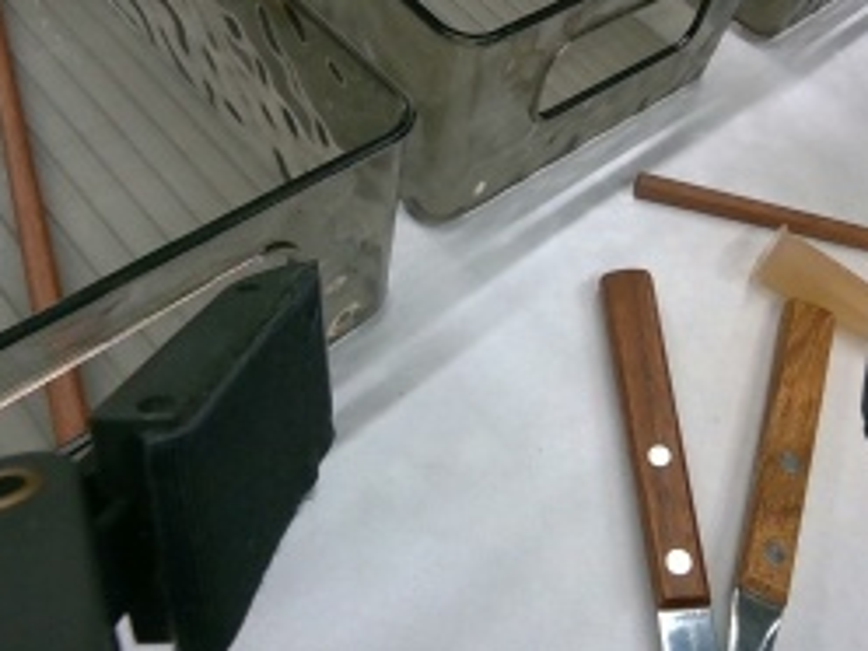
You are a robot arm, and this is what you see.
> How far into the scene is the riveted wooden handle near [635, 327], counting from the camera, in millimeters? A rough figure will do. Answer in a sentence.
The z-distance from the camera to the riveted wooden handle near [635, 327] is 225 millimetres.
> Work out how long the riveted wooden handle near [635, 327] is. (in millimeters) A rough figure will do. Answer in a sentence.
At full length, the riveted wooden handle near [635, 327] measures close to 96 millimetres.
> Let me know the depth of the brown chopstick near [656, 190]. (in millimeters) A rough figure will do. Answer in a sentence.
The brown chopstick near [656, 190] has a depth from the camera of 270 millimetres.
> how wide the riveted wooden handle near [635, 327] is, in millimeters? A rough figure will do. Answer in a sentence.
The width of the riveted wooden handle near [635, 327] is 15 millimetres.
